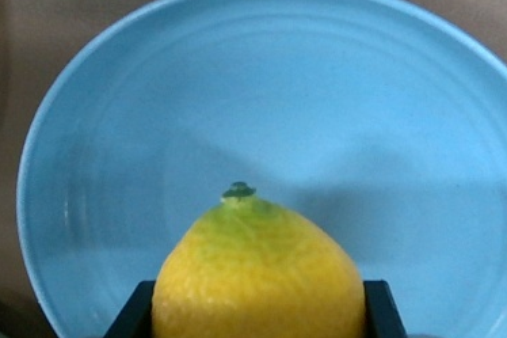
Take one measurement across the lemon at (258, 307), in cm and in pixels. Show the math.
Actual span ≈ 5.3 cm
Endpoints: (152, 307), (363, 307)
Apparent span = 363 - 152 = 211 px
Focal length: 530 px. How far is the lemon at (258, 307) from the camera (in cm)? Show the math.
Distance from the camera = focal length × actual span / apparent span = 530 × 5.3 / 211 = 13.3 cm
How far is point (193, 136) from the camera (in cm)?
19.3
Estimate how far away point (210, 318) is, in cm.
12.1
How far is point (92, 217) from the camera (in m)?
0.205
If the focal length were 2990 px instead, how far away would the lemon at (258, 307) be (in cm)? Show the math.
Distance from the camera = focal length × actual span / apparent span = 2990 × 5.3 / 211 = 75.1 cm
